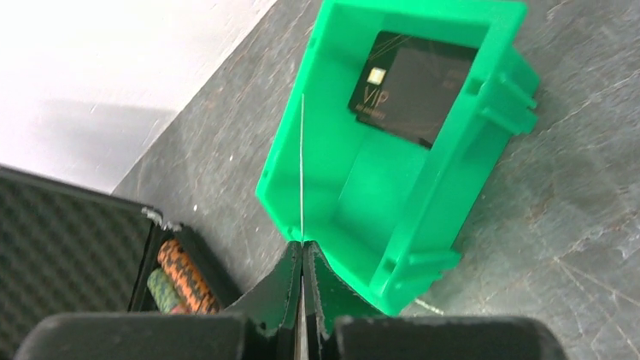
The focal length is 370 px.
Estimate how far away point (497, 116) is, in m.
0.17
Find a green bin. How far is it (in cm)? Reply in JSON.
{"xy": [392, 190], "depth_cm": 27.0}
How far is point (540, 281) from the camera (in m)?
0.20
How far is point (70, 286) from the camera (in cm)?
49.1
